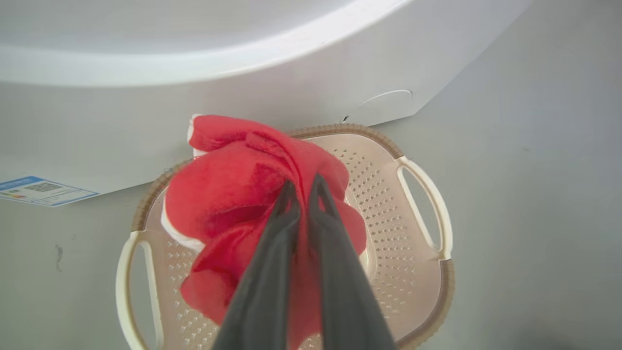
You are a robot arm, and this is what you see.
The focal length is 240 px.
Which lies at the greater depth: the basket @ (384, 194) or the surface at (157, 68)? -> basket @ (384, 194)
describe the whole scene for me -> A gripper is reaching down to a bunched-up red cloth over a beige basket with cream handles. The basket sits on a grey surface next to a large white object with a curved edge and a blue and white label.
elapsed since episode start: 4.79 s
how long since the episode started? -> It's been 4.79 s since the episode started.
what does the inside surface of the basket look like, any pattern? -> It's dotted with lots of small holes.
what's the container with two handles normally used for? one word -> Laundry
